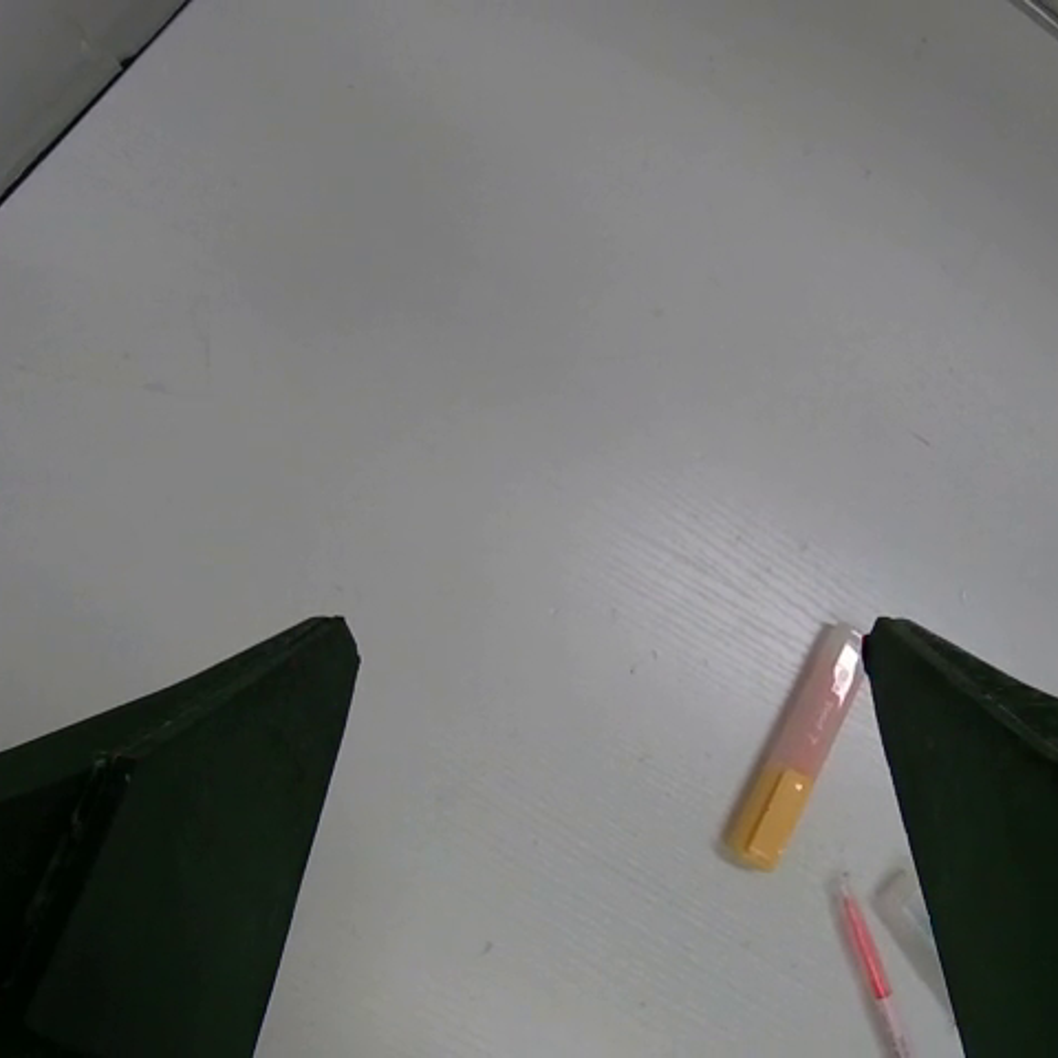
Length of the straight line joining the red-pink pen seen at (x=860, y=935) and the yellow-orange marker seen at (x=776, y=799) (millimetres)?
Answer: approx. 76 millimetres
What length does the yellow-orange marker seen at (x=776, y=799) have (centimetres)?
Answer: approx. 11.9 centimetres
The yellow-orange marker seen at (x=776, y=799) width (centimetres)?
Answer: approx. 2.4 centimetres
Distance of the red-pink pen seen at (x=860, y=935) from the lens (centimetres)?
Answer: approx. 38.7 centimetres
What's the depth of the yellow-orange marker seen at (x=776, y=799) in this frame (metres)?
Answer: approx. 0.379 metres
